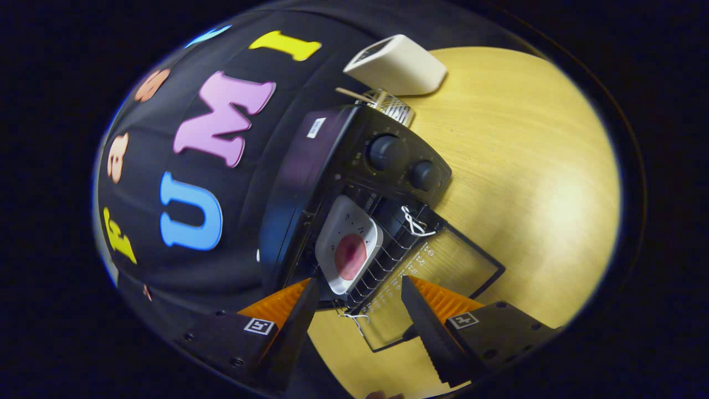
Which sits closer to the camera, the spot at x=447, y=263 or the toaster oven at pixel x=354, y=166, in this frame? The toaster oven at pixel x=354, y=166.
Is the spot at x=347, y=119 or is the spot at x=414, y=239 the farther one from the camera? The spot at x=414, y=239.
Find the distance between the spot at x=299, y=241 and the camera. About 6.4 inches.
how far is it the spot at x=416, y=127 to the toaster oven at pixel x=354, y=166 About 10.3 inches.
What's the range from the camera to the spot at x=275, y=248? About 7.7 inches.
distance from camera to the spot at x=433, y=321? About 2.9 inches.
Taking depth into account, what's the distance between the spot at x=414, y=239 and the spot at x=299, y=241? About 5.3 inches.
